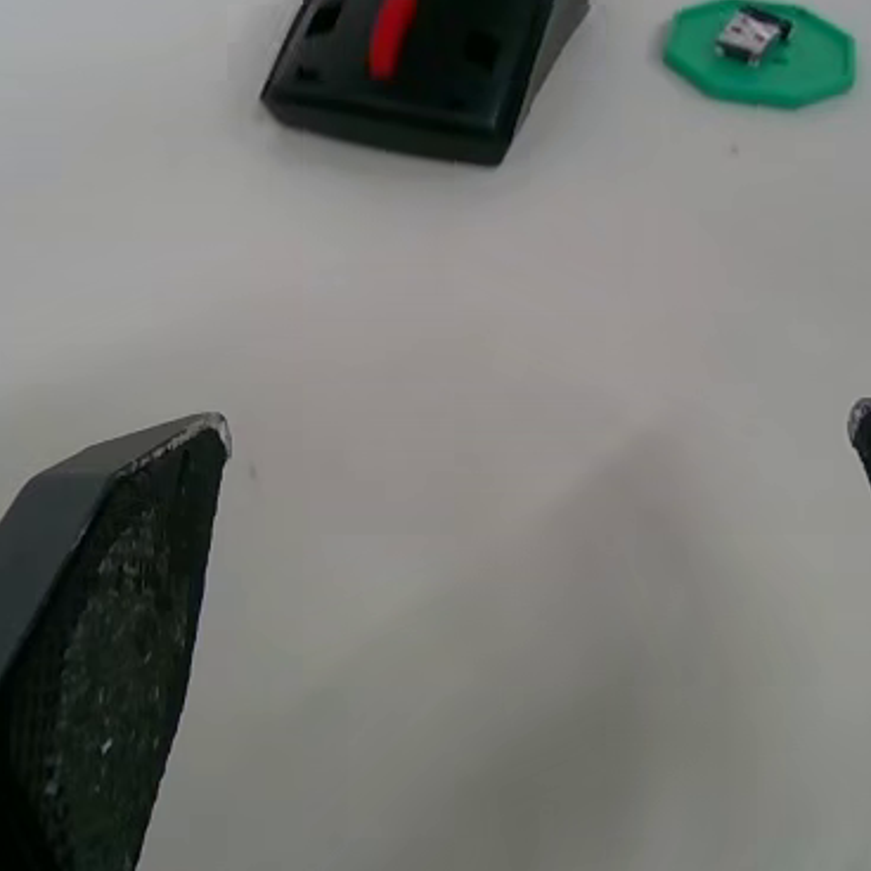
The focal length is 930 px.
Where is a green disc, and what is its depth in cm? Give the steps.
Location: (803, 72)
Edges: (668, 39), (855, 65)
Apparent size = sqrt((855 - 668)^2 + (65 - 39)^2) = 189 px
Real size: about 4.6 cm
Distance = focal length * real size / apparent size = 930 * 4.6 / 189 = 22.6 cm
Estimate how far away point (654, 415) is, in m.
0.154
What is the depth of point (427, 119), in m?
0.201
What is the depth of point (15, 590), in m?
0.062
